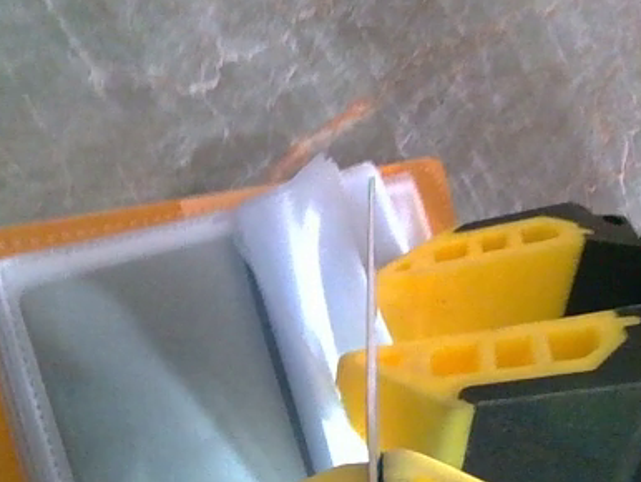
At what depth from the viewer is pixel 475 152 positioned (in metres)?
0.249

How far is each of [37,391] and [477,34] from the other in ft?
0.710

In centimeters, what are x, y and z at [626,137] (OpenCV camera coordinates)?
(17.6, -6.0, 36.1)

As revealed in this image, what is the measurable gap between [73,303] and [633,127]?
343mm

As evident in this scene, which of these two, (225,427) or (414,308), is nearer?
(225,427)

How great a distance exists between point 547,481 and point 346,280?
6.7cm

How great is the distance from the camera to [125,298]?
0.450 feet

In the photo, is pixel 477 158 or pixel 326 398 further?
pixel 477 158

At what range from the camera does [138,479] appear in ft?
0.428

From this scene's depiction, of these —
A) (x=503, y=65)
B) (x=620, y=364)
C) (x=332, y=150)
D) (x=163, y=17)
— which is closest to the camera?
(x=620, y=364)

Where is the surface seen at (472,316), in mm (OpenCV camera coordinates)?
(42, 21, 176)

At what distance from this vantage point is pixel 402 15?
0.764 ft

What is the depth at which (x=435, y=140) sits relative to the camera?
23.3cm

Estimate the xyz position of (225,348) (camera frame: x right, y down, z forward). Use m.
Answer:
(-0.021, 0.024, 0.149)

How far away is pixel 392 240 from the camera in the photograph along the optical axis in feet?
0.631

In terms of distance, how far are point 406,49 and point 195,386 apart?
14.3 centimetres

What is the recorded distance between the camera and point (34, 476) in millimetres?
118

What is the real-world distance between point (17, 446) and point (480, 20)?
0.232 metres

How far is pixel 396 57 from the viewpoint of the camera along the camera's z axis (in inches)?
8.86

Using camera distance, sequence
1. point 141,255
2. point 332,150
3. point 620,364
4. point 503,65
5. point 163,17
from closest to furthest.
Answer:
point 620,364 < point 141,255 < point 163,17 < point 332,150 < point 503,65

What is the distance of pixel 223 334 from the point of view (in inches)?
5.89

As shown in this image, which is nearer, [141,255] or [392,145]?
[141,255]

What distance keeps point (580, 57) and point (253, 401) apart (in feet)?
0.901
